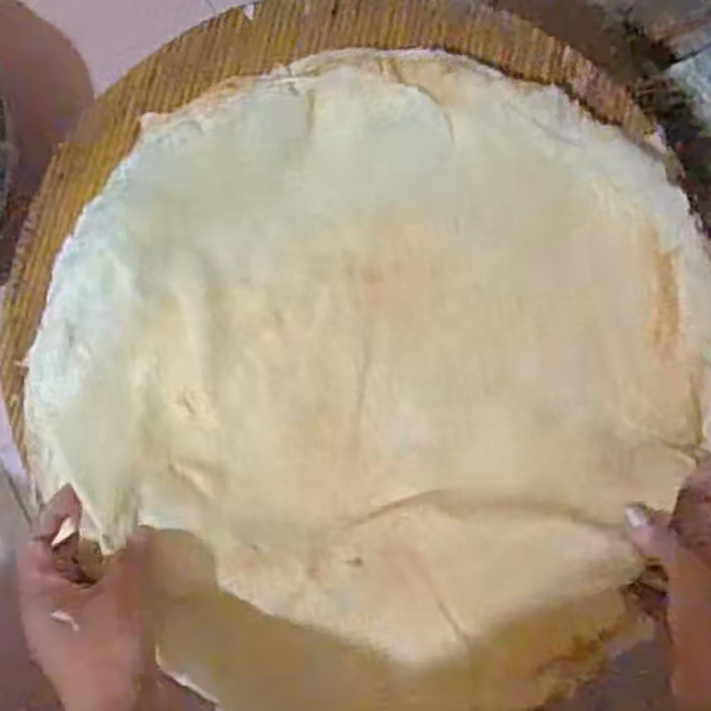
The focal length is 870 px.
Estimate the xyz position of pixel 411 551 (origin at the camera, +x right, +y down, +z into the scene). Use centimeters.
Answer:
(3.4, 12.3, 56.9)

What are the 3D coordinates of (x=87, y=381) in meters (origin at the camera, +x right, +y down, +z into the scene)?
(-0.173, 0.017, 0.545)

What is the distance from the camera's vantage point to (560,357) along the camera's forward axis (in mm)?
591

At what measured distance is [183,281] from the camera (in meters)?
0.563

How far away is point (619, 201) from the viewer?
57.5 cm

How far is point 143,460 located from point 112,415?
0.035 meters

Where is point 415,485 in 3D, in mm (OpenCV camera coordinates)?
(37, 82, 571)

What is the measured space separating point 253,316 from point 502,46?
0.261m

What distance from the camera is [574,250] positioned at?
0.584 meters

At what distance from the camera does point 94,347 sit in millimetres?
547

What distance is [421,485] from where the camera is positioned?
0.572 meters

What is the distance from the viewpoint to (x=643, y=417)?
0.582m

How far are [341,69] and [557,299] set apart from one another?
20.9cm

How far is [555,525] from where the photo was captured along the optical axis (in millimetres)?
567

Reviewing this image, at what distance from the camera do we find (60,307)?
53.7 centimetres

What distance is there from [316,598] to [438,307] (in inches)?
7.98

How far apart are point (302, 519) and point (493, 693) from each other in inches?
6.27

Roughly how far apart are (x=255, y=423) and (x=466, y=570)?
0.162m
